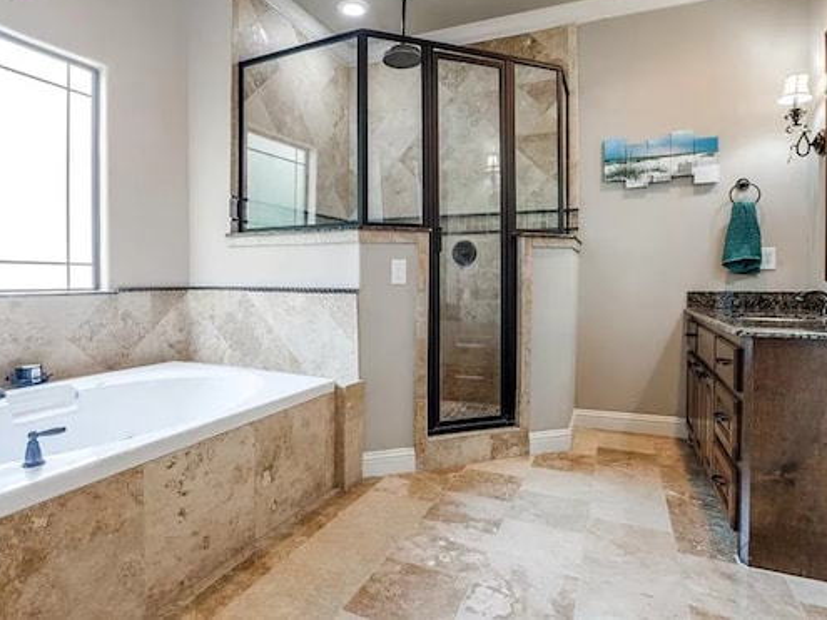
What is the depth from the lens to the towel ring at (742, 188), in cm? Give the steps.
Opposite edges: (727, 193), (761, 193)
True span across the line of sight ~ 18.8 cm
Span in pixels = 761 - 727 = 34 px
Focal length ~ 520 px
Depth = focal length * true span / span in pixels = 520 * 18.8 / 34 = 287.5 cm
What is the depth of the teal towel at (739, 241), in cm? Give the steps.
Opposite edges: (743, 200), (743, 274)
True span across the line of sight ~ 41.0 cm
Span in pixels = 274 - 200 = 74 px
Depth = focal length * true span / span in pixels = 520 * 41.0 / 74 = 288.1 cm
